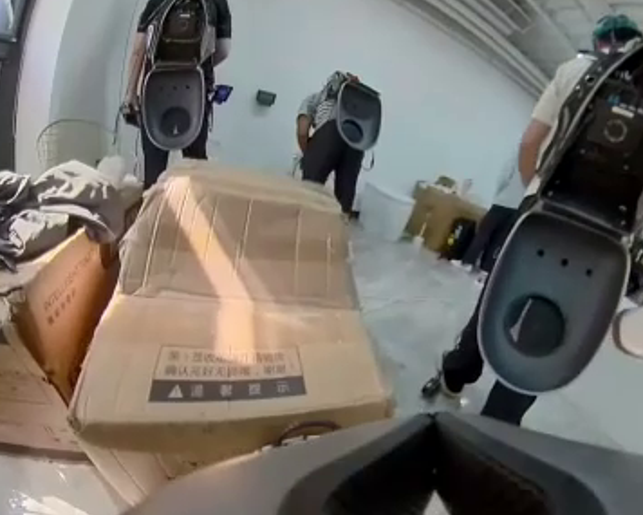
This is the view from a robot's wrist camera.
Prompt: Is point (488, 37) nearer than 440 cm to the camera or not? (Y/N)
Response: Y.

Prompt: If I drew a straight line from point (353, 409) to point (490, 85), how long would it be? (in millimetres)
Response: 3914 mm.

